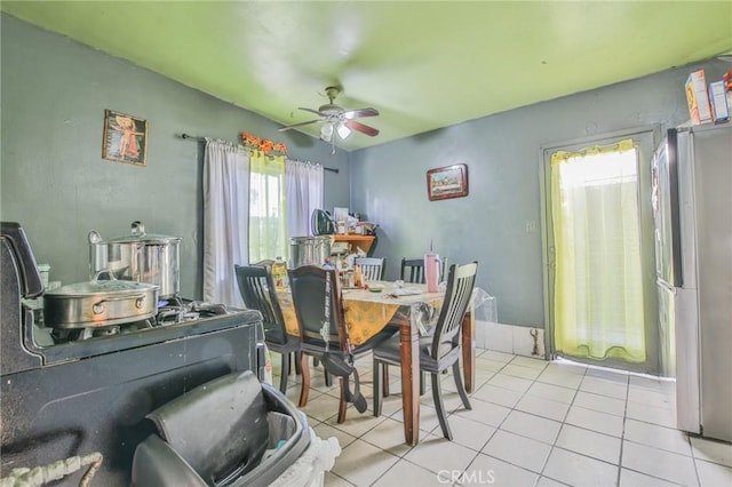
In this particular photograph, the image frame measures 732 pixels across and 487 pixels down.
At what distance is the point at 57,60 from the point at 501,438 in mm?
3572

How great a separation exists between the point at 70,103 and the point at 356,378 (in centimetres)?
258

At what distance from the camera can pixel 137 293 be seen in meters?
0.80

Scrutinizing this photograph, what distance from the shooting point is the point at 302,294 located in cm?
203

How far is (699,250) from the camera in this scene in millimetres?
1752

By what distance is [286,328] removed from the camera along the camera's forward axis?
231 cm

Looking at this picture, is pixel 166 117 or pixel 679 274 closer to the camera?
pixel 679 274

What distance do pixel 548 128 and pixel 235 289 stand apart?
3.31 m

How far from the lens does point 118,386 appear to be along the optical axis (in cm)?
71

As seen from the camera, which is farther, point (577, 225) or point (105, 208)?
point (577, 225)

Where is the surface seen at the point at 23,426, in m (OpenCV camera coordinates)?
(-0.63, 0.34, 0.60)

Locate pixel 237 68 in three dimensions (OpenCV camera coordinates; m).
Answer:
(-0.98, -1.34, 2.47)

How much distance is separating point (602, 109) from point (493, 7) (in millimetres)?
1650

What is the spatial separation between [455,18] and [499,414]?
8.06 ft

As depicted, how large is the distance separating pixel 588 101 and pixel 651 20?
3.16 ft

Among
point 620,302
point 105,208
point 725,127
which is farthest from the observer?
point 620,302

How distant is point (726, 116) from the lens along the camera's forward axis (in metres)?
1.74

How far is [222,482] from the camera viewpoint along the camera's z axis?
0.77 meters

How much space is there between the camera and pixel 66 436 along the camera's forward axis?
64 cm

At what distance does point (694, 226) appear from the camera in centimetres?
176

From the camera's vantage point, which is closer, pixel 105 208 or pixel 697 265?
pixel 697 265

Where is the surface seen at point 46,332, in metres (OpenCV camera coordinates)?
(-0.78, 0.21, 0.79)

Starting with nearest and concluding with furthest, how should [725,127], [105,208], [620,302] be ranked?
[725,127] < [105,208] < [620,302]
